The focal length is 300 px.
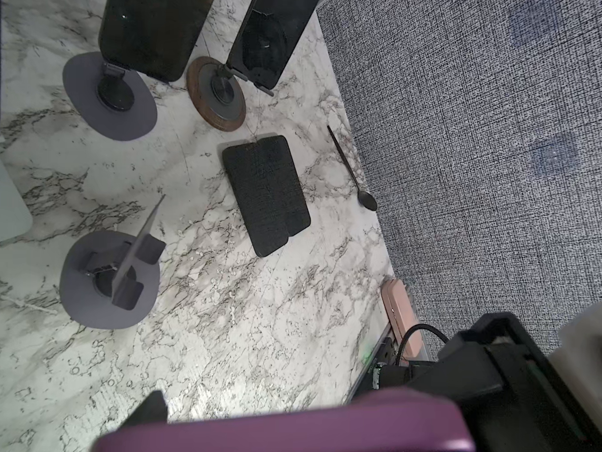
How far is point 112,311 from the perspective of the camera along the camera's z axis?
0.818 feet

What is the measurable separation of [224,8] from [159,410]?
51.5 cm

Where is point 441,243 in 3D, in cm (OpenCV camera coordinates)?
(34.4, 4.3, 77.0)

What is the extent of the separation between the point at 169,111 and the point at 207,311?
8.70 inches

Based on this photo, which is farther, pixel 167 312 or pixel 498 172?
pixel 498 172

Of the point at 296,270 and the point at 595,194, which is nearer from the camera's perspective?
the point at 296,270

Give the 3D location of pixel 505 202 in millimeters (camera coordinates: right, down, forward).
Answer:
(435, -45, 681)

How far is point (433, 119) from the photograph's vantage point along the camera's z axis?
705 mm

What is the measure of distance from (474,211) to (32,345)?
79.2 centimetres

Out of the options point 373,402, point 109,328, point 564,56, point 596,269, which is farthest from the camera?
point 596,269

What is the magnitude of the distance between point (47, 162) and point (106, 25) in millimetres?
114

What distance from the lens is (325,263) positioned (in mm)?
538

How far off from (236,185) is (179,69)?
0.149m

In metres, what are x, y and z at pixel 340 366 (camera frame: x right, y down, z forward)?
(0.067, 0.227, 0.512)

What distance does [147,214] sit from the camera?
294 mm

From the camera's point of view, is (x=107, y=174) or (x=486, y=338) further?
(x=107, y=174)

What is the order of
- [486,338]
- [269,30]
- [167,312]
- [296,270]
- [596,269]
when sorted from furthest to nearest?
[596,269], [296,270], [269,30], [167,312], [486,338]

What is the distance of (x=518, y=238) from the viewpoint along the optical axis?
688mm

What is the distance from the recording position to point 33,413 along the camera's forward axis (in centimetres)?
19.6

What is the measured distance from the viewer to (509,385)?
13.2 centimetres

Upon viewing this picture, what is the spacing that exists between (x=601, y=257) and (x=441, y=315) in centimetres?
33.1

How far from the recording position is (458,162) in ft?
2.311

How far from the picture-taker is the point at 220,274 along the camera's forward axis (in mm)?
352
